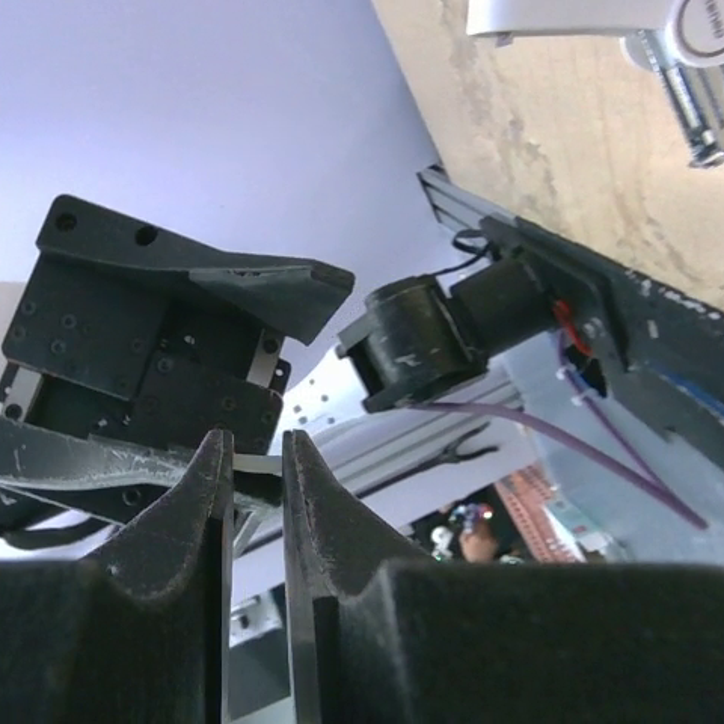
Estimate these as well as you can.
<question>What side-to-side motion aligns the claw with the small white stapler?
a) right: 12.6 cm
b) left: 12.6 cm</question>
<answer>a</answer>
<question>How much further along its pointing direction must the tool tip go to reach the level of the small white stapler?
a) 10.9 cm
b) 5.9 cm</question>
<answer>a</answer>
